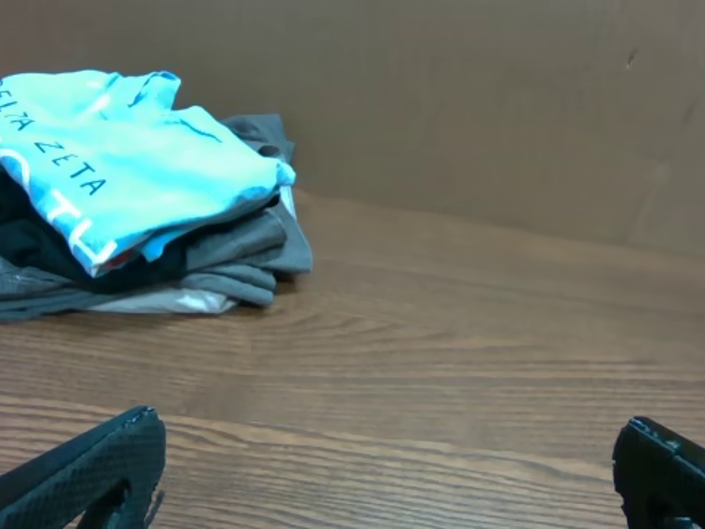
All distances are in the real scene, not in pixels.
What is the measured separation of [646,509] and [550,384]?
30.7 cm

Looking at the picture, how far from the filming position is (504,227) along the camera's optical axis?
61.0cm

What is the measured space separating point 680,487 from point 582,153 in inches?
22.43

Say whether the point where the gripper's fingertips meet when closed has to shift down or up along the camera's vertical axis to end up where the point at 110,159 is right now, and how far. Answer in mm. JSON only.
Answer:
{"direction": "up", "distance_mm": 107}

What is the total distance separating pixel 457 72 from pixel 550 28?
0.351 feet

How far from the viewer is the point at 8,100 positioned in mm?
367

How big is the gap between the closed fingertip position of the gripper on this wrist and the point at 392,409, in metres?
0.24

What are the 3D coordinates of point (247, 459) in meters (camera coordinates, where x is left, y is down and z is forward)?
(0.059, 0.112, 0.278)

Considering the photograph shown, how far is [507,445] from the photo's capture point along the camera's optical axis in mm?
307

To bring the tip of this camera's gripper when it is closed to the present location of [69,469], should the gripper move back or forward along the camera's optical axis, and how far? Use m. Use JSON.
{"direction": "back", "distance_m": 0.023}

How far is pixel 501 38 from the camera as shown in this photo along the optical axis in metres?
0.50

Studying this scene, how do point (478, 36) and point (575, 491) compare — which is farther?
point (478, 36)

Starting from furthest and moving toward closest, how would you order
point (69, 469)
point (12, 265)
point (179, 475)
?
point (12, 265) → point (179, 475) → point (69, 469)

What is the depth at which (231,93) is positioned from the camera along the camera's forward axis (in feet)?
1.82

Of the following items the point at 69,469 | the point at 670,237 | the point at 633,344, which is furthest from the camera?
the point at 670,237

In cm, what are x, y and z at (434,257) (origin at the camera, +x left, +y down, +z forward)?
(-8.9, -0.7, 51.2)

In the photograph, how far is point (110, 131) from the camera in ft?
1.20

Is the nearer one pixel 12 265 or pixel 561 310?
pixel 12 265

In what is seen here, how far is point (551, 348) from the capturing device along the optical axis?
0.40 meters

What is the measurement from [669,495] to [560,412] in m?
0.29

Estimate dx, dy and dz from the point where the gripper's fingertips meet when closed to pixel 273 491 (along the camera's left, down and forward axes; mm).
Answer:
(50, 90, 168)

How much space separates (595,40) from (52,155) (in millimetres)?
522

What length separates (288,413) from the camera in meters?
0.31

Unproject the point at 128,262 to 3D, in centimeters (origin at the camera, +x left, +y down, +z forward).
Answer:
(14.8, -0.1, 33.2)

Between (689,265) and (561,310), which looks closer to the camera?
(561,310)

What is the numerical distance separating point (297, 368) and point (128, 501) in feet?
0.85

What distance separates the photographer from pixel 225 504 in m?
0.25
